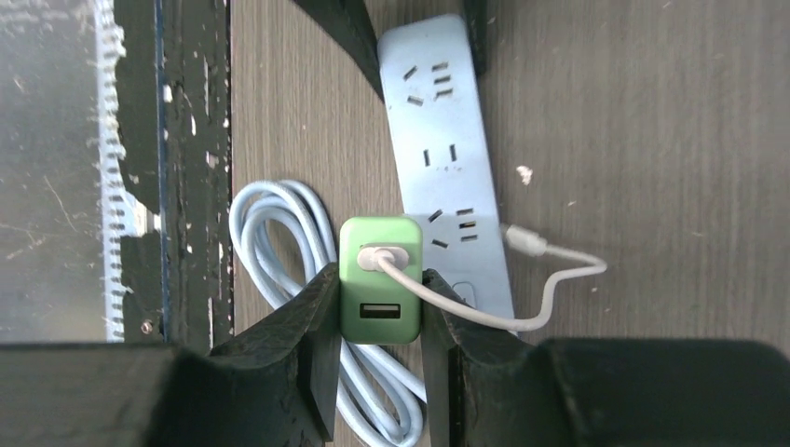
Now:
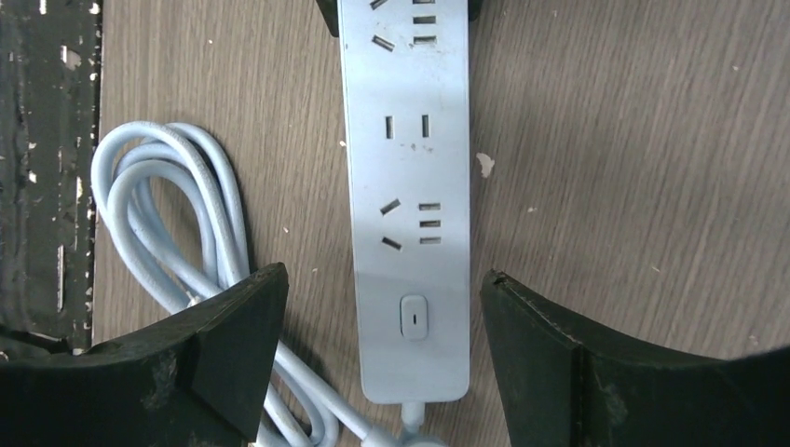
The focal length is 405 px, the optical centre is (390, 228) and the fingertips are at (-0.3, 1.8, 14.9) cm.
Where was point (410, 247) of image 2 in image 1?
[454, 245]
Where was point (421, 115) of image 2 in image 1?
[449, 145]
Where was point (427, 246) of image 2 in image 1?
[467, 243]
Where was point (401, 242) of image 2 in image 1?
[447, 242]
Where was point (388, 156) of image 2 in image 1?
[429, 179]
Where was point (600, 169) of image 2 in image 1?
[623, 160]
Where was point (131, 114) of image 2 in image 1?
[253, 181]
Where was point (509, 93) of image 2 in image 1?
[532, 115]
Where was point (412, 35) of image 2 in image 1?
[435, 92]
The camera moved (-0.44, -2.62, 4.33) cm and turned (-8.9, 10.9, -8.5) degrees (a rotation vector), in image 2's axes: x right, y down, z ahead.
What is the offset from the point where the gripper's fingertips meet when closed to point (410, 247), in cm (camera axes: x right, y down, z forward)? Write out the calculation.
Match in image 1: (454, 245)
Lens distortion: small
With the camera's turn undone = (454, 245) rotated by (8.9, -10.9, 8.5) degrees = (378, 186)
Parallax in y = 186 - 247 = -61 px
Pixels from centre = 186 - 228 = -42 px
Depth = (focal length * move down - pixels from centre * move ahead) / parallax = (405 * (-2.62) - (-42) * 4.33) / (-61) = (-1061.1 - (-181.86)) / (-61) = -879.24 / (-61) = 14.4 cm
Right of the camera = (x - centre x) * depth / focal length = (410 - 390) * 14.4 / 405 = 0.7 cm
Down from the camera = (y - centre y) * depth / focal length = (247 - 228) * 14.4 / 405 = 0.7 cm
Offset = (right, down, depth) - fingertips = (0.7, 0.7, 14.4) - (-0.3, 1.8, 14.9) = (1.0, -1.1, -0.5) cm
Between the fingers? maybe
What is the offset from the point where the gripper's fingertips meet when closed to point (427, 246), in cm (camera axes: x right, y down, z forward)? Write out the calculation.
Match in image 1: (467, 243)
Lens distortion: small
With the camera's turn undone = (467, 243) rotated by (8.9, -10.9, 8.5) degrees = (391, 186)
Parallax in y = 186 - 246 = -60 px
Pixels from centre = 186 - 228 = -42 px
Depth = (focal length * move down - pixels from centre * move ahead) / parallax = (405 * (-2.62) - (-42) * 4.33) / (-60) = (-1061.1 - (-181.86)) / (-60) = -879.24 / (-60) = 14.7 cm
Right of the camera = (x - centre x) * depth / focal length = (427 - 390) * 14.7 / 405 = 1.3 cm
Down from the camera = (y - centre y) * depth / focal length = (246 - 228) * 14.7 / 405 = 0.7 cm
Offset = (right, down, depth) - fingertips = (1.3, 0.7, 14.7) - (-0.3, 1.8, 14.9) = (1.6, -1.1, -0.2) cm
Between the fingers? maybe
